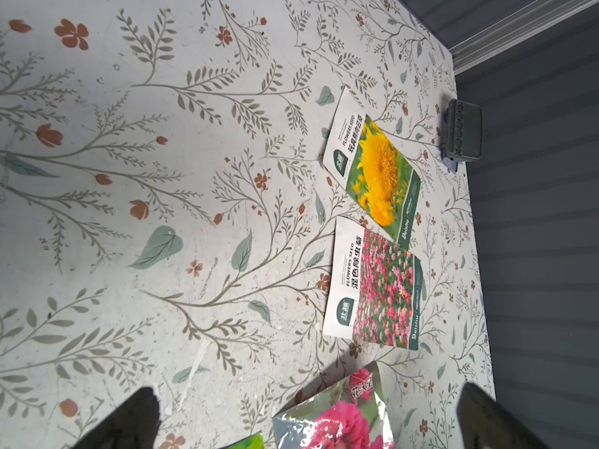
A graduated filter darkens the photo progressively toward its bottom edge. Which of the pink-field packet at (381, 289) or the yellow-flower packet at (377, 172) gets darkened more? the pink-field packet
As the wrist camera sees it, which direction, right or left, brings the gripper toward contact with the yellow-flower packet at (377, 172)? right
